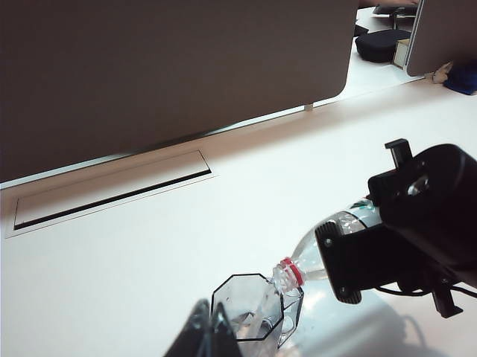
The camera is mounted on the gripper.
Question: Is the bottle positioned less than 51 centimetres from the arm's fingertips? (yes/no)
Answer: Yes.

